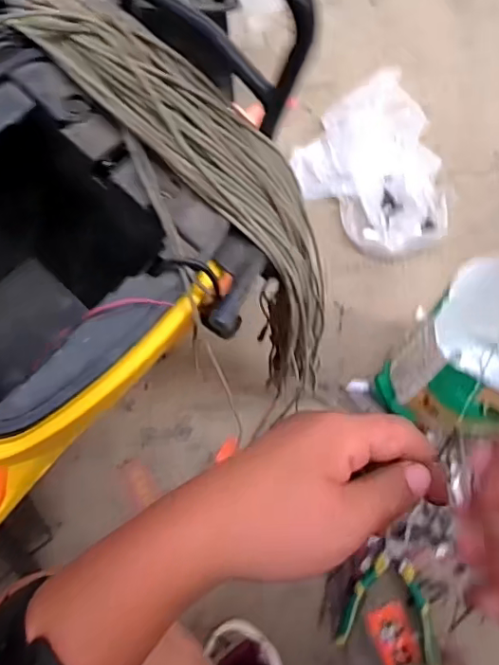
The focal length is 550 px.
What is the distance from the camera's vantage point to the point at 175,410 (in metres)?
0.987

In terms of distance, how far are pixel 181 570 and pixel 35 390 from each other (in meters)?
0.220

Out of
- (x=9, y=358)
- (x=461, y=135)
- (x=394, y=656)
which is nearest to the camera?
(x=9, y=358)

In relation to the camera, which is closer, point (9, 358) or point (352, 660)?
point (9, 358)

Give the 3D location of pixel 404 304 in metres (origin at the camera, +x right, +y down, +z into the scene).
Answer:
(0.288, -0.055, 1.047)

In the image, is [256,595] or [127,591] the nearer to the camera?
[127,591]

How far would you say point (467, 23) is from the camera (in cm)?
144.9

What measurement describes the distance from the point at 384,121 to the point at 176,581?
3.807 ft

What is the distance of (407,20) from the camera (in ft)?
4.682

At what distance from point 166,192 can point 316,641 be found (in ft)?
2.269

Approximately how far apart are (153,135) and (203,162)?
4.7 cm

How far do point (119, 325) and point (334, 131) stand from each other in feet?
3.022

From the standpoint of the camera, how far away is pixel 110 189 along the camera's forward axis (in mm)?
471

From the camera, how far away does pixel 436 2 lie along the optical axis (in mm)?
1466

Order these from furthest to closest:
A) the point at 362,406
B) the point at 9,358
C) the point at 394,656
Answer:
the point at 362,406, the point at 394,656, the point at 9,358

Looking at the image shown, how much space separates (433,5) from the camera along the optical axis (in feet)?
4.797

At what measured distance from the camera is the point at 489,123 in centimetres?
128.0

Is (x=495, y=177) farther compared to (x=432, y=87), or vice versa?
(x=432, y=87)

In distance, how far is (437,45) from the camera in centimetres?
140.6

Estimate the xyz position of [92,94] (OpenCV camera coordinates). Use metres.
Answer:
(-0.132, -0.200, 0.439)

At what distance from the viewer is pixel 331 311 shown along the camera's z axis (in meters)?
1.033

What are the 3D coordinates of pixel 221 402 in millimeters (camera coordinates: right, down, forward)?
(-52, 121, 981)

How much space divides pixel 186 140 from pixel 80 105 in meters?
0.102
